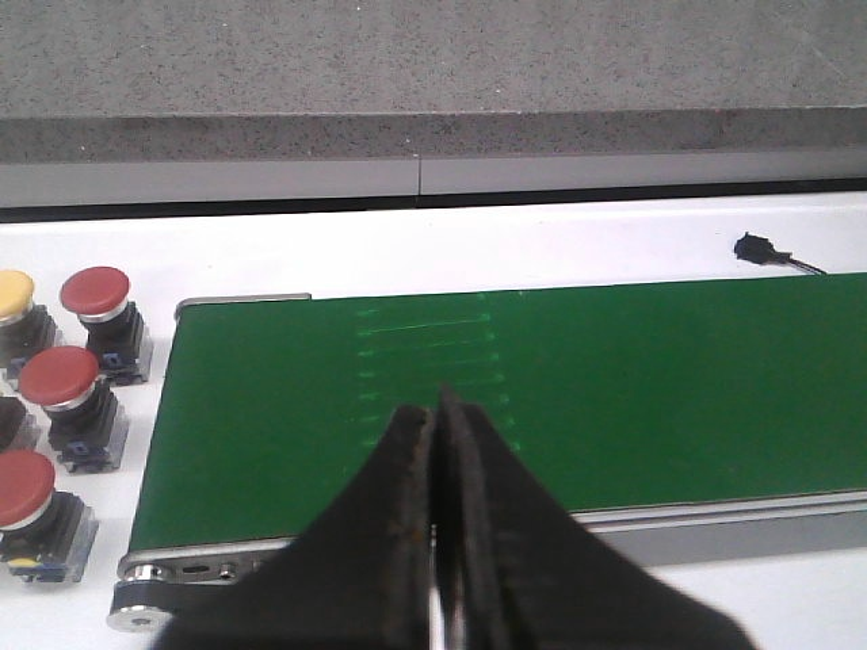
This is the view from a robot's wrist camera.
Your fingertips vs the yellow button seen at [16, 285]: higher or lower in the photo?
The fingertips are lower in the photo.
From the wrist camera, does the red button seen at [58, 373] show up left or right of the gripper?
Confirmed: left.
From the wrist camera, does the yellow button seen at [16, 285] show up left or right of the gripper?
Confirmed: left.
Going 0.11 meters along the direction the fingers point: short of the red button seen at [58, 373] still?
Yes.
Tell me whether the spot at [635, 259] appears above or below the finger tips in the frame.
The spot at [635, 259] appears above the finger tips in the frame.
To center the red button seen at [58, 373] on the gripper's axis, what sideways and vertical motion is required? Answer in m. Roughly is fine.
Move 0.19 meters left and 0.09 meters down.
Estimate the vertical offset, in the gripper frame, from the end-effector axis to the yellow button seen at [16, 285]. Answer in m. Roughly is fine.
It's 0.06 meters down.
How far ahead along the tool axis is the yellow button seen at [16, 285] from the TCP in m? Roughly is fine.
0.28 meters in the pointing direction.
